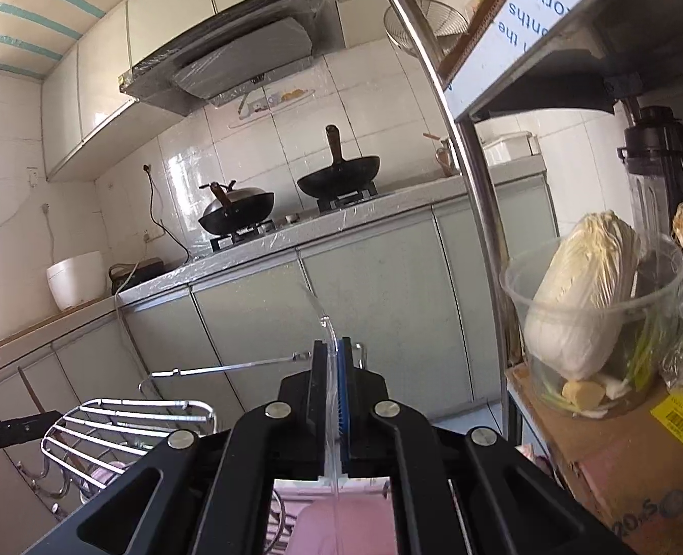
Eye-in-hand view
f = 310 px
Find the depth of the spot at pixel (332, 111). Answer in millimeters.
1267

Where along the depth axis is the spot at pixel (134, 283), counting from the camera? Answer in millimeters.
1113

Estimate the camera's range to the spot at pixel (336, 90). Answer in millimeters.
1240

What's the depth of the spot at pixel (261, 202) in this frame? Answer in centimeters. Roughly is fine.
110

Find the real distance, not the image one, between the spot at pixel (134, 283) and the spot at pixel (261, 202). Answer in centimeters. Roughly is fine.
65

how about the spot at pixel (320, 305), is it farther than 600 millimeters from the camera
yes

